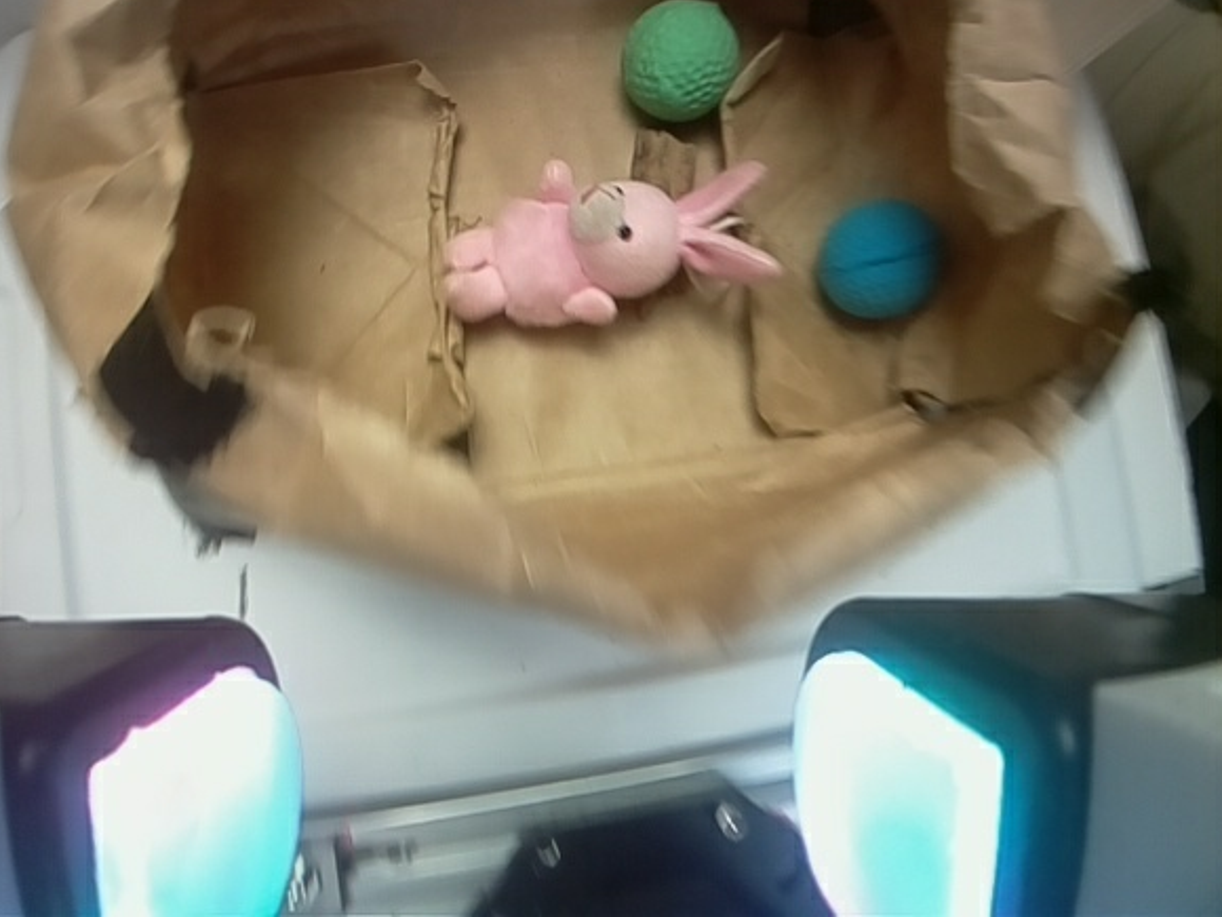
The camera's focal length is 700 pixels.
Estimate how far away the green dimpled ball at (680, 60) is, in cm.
23.5
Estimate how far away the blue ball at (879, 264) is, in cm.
23.7
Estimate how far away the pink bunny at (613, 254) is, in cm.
21.5
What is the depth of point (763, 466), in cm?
24.1
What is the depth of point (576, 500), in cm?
23.7
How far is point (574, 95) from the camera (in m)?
0.26
